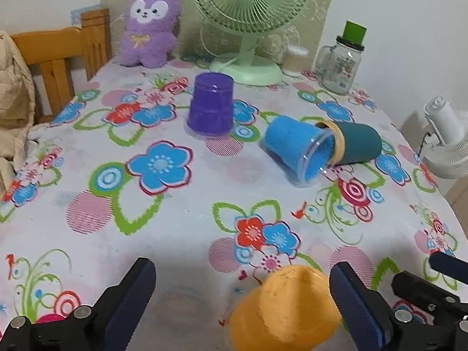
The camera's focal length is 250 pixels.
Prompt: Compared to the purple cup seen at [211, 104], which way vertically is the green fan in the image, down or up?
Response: up

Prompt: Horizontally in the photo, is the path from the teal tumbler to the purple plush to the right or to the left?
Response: left

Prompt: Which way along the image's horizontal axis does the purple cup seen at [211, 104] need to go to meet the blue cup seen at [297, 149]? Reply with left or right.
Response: right

